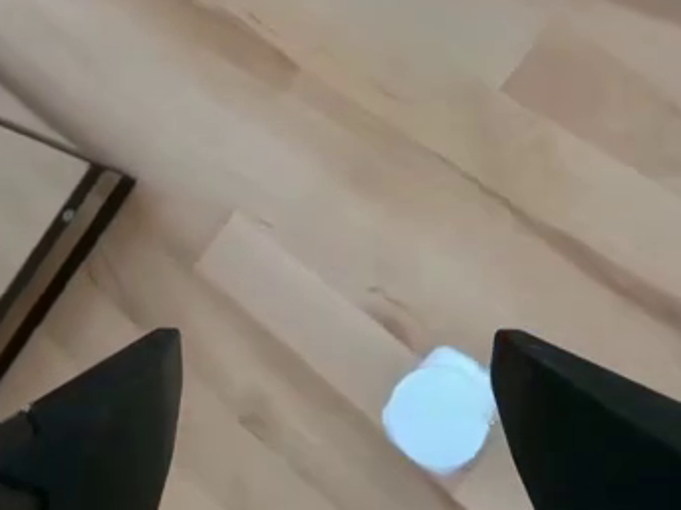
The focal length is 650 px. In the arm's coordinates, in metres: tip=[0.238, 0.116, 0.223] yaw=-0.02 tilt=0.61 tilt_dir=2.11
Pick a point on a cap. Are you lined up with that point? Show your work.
Cap: pixel (439, 409)
Where the gripper would land if lowered straight down: (454, 348)
Gap right in the picture ≈ -0.004 m
Gap up in the picture ≈ -0.023 m
Picture right, in the arm's axes = (cos(yaw), sin(yaw)) = (cos(-0.02), sin(-0.02)) = (1.000, -0.020)
Picture up, in the arm's axes = (-sin(yaw), cos(yaw)) = (0.020, 1.000)
Move = gap right × picture right + gap up × picture up = -0.004 × (1.000, -0.020) + (-0.023) × (0.020, 1.000) = (-0.004, -0.023) m
Goal = tip + move = (0.238, 0.116) + (-0.004, -0.023) = (0.234, 0.093) m
Length of the move = √((-0.004)² + (-0.023)²) = 0.023 m
Lined up (within 0.02 m)? 0.023 ≥ 0.02, so no
